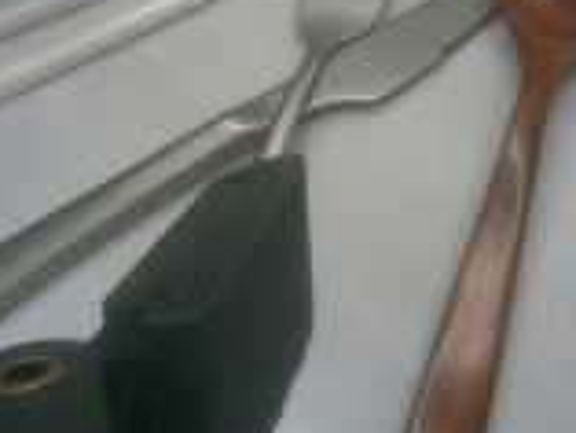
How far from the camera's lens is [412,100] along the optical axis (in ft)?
0.689

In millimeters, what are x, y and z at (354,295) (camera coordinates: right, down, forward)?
(16, 18, 184)

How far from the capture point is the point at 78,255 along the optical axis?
0.650ft

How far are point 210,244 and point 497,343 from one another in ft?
0.330

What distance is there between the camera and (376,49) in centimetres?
21.7

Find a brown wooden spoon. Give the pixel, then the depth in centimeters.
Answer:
[515, 170], 18.3 centimeters

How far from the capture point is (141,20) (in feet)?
0.784

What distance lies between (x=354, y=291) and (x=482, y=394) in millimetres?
39

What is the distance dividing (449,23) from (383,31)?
0.75 inches

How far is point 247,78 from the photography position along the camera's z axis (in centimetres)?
22.2

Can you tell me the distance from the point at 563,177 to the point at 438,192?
32 millimetres

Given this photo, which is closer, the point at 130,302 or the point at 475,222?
the point at 130,302

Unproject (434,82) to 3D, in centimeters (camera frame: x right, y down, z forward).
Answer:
(4.0, -3.6, 21.2)

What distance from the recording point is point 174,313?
0.236ft

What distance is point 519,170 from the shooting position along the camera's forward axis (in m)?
0.183

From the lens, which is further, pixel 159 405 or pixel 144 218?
pixel 144 218

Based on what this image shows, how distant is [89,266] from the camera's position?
19.8 cm

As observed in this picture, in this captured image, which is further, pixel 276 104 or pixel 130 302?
pixel 276 104
